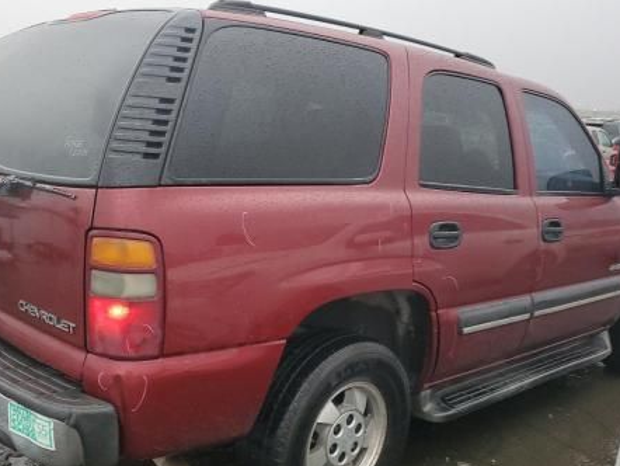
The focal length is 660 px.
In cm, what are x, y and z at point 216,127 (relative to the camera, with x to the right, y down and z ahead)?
(-30, -34, 212)

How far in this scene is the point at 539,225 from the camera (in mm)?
3255

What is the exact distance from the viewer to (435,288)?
8.92ft

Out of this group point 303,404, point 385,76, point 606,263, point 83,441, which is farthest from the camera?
point 606,263

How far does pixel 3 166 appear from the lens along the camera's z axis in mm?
2316

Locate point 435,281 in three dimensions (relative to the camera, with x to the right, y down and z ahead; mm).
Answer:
(514, 199, 2710)

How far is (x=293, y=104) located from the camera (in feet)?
7.76

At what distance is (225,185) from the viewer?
209 centimetres

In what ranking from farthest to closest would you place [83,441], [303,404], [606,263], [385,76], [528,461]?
[606,263], [528,461], [385,76], [303,404], [83,441]

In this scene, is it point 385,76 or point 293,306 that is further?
point 385,76

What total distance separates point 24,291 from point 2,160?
50 cm

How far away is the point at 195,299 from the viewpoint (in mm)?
1991

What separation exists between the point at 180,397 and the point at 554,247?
2168 mm

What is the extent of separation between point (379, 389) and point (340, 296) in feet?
1.59

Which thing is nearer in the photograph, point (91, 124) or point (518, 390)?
point (91, 124)

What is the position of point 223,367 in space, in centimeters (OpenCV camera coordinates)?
(-27, 43, 208)

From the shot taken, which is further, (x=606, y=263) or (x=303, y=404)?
(x=606, y=263)

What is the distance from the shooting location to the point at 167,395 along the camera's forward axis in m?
1.98

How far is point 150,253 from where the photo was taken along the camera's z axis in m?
1.92

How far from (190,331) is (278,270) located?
356 millimetres

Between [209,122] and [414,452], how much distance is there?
201 cm

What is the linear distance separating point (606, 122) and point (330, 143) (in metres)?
20.4

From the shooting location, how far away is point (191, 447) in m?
2.11
